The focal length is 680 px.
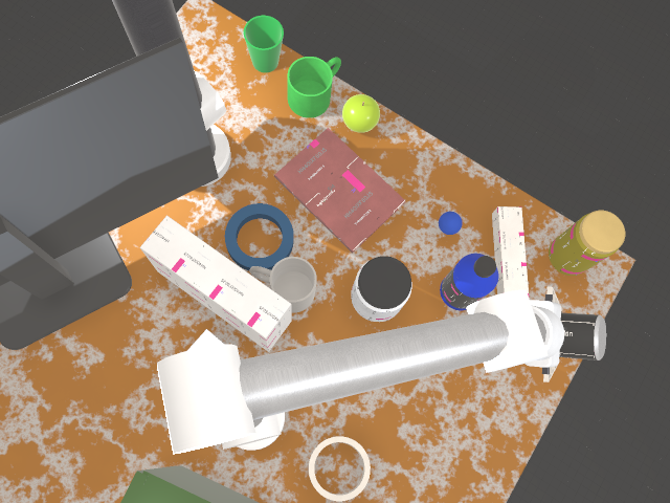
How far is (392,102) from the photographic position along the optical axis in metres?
2.207

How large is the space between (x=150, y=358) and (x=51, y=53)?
4.895ft

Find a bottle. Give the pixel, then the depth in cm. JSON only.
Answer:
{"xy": [469, 281], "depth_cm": 101.1}

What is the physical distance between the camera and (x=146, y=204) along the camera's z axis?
1.041 metres

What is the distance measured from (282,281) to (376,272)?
0.175 metres

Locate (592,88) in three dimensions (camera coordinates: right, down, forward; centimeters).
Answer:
(85.3, -54.0, 226.8)

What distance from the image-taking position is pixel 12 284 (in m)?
1.088

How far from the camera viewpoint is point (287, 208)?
1163 mm

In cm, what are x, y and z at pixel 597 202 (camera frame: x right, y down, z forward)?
(82.6, -15.3, 215.3)

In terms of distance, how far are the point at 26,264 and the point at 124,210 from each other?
0.156 meters

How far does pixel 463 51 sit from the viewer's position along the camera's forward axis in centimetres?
227.6

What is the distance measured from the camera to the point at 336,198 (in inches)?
45.77

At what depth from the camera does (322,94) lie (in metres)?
1.148

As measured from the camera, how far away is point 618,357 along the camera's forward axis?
2017mm

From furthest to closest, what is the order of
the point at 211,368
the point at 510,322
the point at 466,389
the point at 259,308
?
the point at 466,389, the point at 259,308, the point at 510,322, the point at 211,368

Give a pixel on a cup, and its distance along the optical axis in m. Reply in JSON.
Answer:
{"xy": [264, 37], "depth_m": 1.210}

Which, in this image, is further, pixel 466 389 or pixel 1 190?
pixel 466 389

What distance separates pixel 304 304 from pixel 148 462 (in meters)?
0.335

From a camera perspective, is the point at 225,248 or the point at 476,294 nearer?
the point at 476,294

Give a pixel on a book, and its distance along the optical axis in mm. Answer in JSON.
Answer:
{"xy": [339, 190], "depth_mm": 1167}

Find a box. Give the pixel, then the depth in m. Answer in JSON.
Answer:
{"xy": [510, 248], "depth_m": 1.127}
